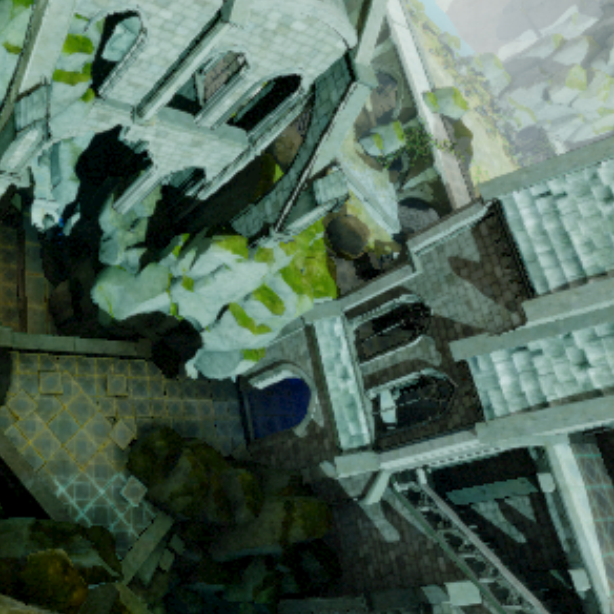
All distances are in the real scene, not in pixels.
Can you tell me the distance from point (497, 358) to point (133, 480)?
15.8 m

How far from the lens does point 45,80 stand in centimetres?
1789

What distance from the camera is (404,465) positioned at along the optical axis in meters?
29.1

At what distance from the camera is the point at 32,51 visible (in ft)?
59.1

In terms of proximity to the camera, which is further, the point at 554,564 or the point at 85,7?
the point at 554,564

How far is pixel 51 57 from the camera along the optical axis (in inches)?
726

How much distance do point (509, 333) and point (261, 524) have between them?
1283 cm

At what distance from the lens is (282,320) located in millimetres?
31209

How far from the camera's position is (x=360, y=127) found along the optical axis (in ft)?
209

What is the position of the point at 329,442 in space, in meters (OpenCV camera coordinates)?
(0.66, 5.87, 31.16)

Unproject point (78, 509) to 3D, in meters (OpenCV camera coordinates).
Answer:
(-9.60, 8.40, 27.46)

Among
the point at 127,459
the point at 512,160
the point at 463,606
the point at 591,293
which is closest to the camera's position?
the point at 591,293

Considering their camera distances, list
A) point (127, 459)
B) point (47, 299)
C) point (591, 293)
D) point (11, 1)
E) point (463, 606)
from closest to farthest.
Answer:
point (11, 1) < point (591, 293) < point (463, 606) < point (127, 459) < point (47, 299)

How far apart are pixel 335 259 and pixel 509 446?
40.8 ft

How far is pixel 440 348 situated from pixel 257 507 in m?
10.3

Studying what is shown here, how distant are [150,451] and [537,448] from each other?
15740 millimetres

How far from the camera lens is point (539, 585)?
28272 millimetres

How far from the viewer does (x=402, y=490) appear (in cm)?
3003

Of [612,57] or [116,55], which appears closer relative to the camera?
[116,55]

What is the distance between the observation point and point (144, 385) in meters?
31.9

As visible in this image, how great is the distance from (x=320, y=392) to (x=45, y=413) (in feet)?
40.5

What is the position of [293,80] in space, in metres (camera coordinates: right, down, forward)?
(-0.70, -9.46, 27.71)

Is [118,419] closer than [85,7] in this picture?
No
